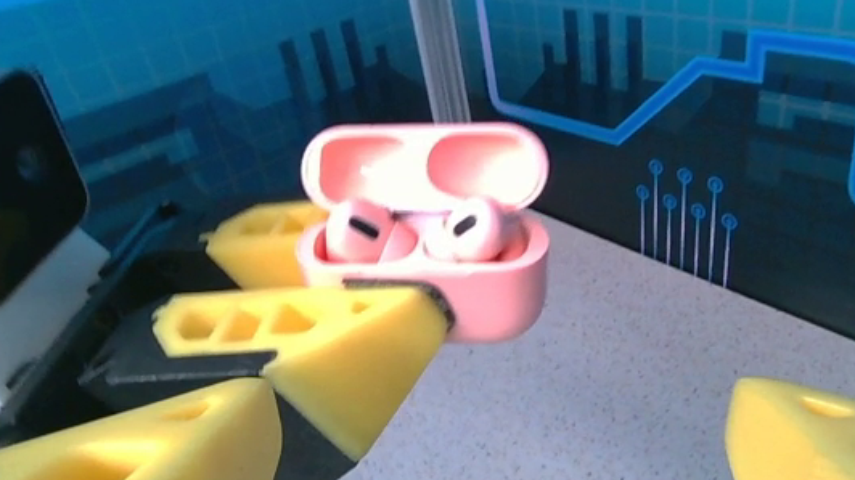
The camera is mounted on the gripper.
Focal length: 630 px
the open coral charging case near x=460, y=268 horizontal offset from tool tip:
left by 1 cm
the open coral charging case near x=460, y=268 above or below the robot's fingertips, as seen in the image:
above
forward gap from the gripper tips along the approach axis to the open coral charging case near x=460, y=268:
5 cm
